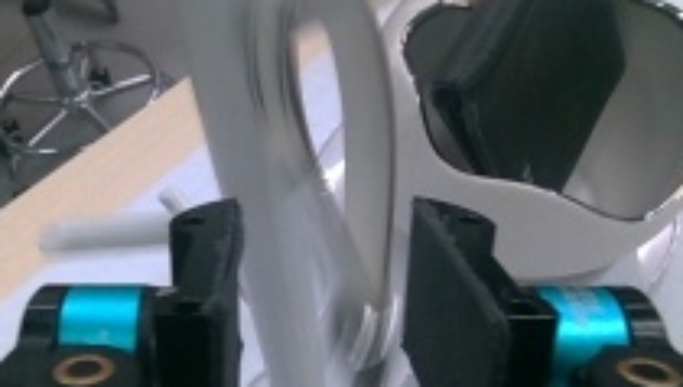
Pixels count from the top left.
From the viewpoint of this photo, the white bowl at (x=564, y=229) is 250 mm away.
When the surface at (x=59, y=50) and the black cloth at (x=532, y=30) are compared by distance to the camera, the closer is the black cloth at (x=532, y=30).
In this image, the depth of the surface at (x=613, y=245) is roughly 261 mm.
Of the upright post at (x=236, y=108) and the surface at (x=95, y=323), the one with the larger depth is the upright post at (x=236, y=108).
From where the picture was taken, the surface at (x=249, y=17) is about 135 mm away.
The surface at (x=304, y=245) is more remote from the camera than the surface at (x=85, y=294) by 103 mm.
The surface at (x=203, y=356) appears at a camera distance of 78 mm.
